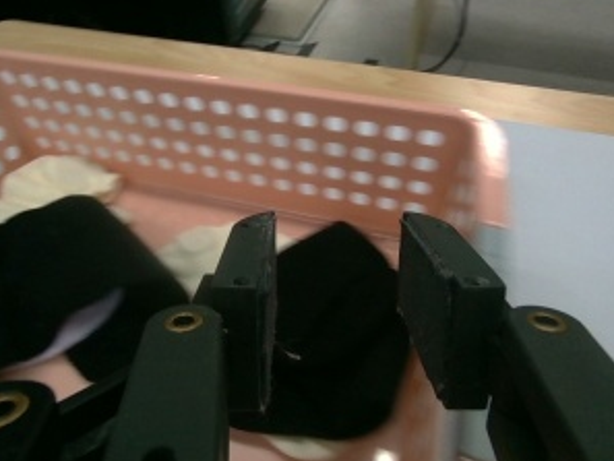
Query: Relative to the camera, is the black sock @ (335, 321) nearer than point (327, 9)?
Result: Yes
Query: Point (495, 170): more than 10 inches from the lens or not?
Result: No
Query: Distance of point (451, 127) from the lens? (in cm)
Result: Roughly 19.7 centimetres.
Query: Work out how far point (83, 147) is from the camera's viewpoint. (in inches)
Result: The camera is 10.8 inches from point (83, 147).
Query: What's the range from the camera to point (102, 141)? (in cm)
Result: Depth: 26.6 centimetres.
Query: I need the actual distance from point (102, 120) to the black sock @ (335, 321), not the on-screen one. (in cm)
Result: Best guess: 17.5 centimetres.
